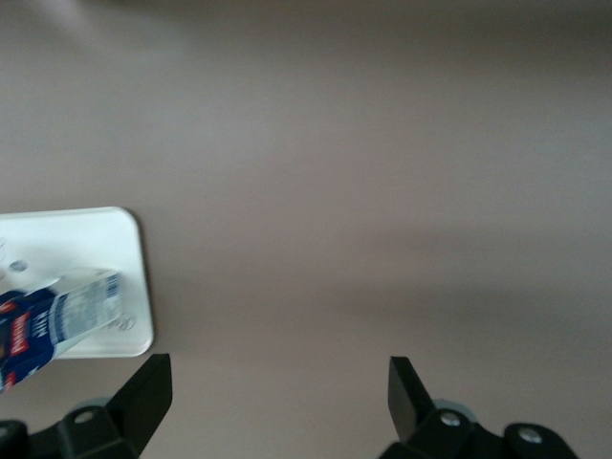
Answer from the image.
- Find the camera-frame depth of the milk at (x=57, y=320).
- 43.4 centimetres
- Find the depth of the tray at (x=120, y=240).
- 52.6 centimetres
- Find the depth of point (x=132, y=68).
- 48.7 centimetres
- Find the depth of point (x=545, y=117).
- 44.4 centimetres
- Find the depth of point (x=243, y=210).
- 50.1 centimetres
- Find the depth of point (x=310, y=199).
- 48.9 centimetres
